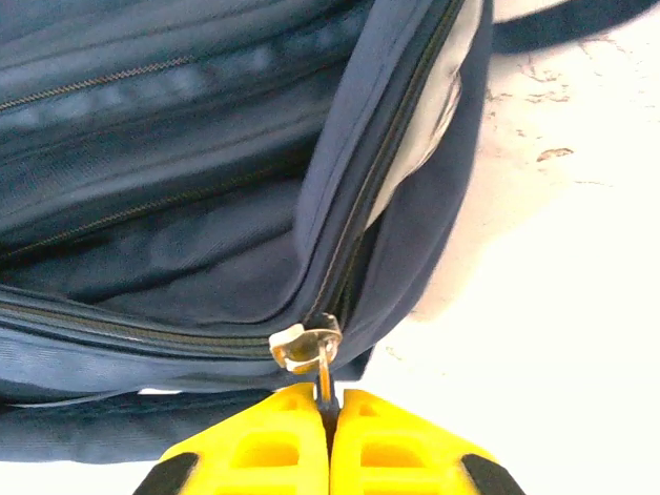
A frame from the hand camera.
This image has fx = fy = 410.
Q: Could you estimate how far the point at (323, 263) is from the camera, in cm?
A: roughly 9.4 cm
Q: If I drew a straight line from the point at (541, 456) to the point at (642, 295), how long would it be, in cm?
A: roughly 7.3 cm
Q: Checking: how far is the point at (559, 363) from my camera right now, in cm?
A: roughly 16.1 cm
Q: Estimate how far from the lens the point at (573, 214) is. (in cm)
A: roughly 17.1 cm
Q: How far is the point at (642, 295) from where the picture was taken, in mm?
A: roughly 158 mm
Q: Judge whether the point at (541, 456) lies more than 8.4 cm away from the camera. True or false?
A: true
